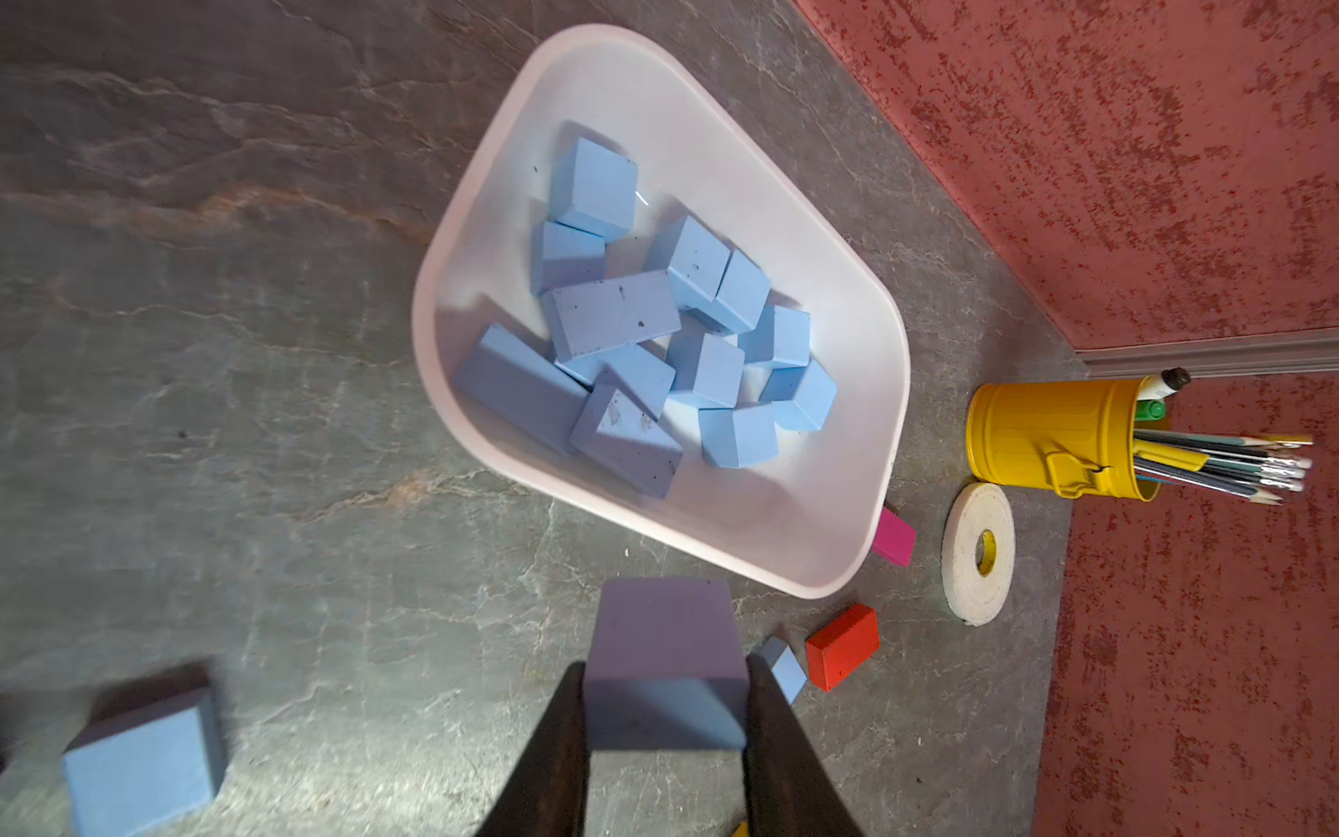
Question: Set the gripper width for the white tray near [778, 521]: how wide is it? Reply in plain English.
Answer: The white tray near [778, 521] measures 16.4cm across.

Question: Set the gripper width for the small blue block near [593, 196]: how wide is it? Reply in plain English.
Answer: The small blue block near [593, 196] measures 3.8cm across.

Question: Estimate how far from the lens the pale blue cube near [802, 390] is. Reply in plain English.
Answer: The camera is separated from the pale blue cube near [802, 390] by 27.5cm.

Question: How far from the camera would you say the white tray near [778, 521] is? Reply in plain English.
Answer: The estimated depth of the white tray near [778, 521] from the camera is 28.9cm.

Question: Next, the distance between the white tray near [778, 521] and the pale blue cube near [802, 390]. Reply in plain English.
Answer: The Euclidean distance from the white tray near [778, 521] to the pale blue cube near [802, 390] measures 7.6cm.

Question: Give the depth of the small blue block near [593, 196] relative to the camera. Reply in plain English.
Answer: From the viewpoint of this photo, the small blue block near [593, 196] is 20.4cm away.

